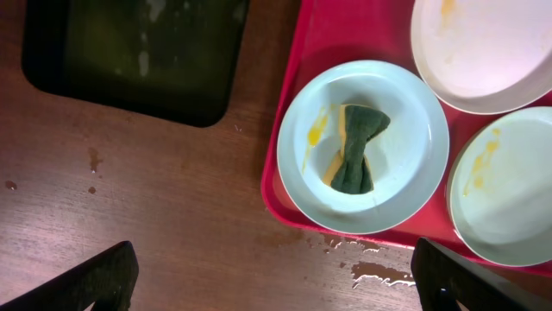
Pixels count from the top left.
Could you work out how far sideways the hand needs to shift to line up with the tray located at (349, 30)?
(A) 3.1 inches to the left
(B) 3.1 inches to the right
(B) 3.1 inches to the right
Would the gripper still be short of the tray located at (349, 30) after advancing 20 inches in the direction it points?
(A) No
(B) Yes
(A) No
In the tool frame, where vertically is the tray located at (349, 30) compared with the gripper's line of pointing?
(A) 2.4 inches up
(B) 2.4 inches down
(A) 2.4 inches up
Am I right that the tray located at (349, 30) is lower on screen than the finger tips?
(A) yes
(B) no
(B) no
